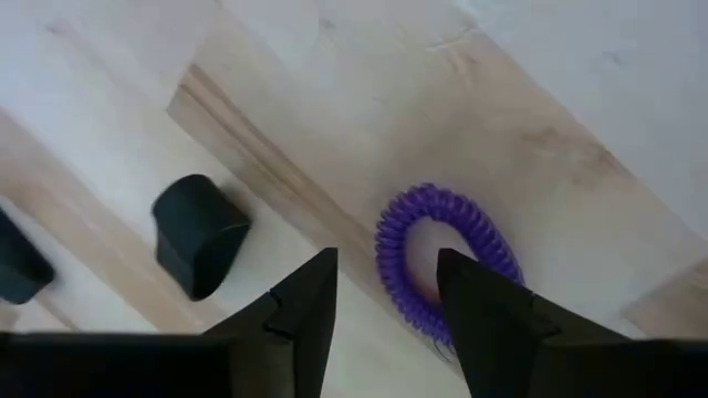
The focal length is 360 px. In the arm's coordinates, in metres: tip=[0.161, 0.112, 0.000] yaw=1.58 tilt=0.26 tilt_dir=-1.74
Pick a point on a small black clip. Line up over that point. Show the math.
Small black clip: at (200, 234)
Going straight down, the gripper lands at: (396, 248)
Error right in the image ≈ -0.059 m
Error up in the image ≈ 0.007 m
Image right, in the arm's axes = (cos(yaw), sin(yaw)) = (cos(1.58), sin(1.58)) = (-0.009, 1.000)
Image up, in the arm's axes = (-sin(yaw), cos(yaw)) = (-1.000, -0.009)
Move = error right × image right + error up × image up = -0.059 × (-0.009, 1.000) + 0.007 × (-1.000, -0.009) = (-0.006, -0.059) m
Target = tip + move = (0.161, 0.112) + (-0.006, -0.059) = (0.155, 0.053) m
Length of the move = √((-0.006)² + (-0.059)²) = 0.059 m
Lined up before the move (within 0.02 m)? 0.059 ≥ 0.02, so no
